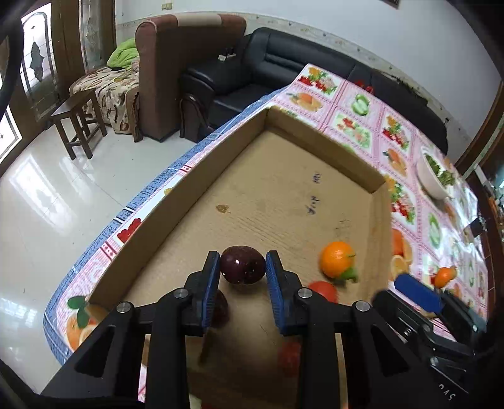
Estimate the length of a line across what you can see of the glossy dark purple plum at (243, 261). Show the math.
Actual span ≈ 2.6 cm
Edges: (243, 245), (243, 284)
Apparent span = 284 - 245 = 39 px
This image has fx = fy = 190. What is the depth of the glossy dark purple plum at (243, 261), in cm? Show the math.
Distance = focal length · actual span / apparent span = 190 · 2.6 / 39 = 12.7 cm
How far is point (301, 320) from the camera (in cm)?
6.7
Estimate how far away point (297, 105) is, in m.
0.343
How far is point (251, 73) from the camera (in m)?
1.217
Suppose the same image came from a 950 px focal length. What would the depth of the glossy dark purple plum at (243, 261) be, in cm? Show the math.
Distance = focal length · actual span / apparent span = 950 · 2.6 / 39 = 63.3 cm
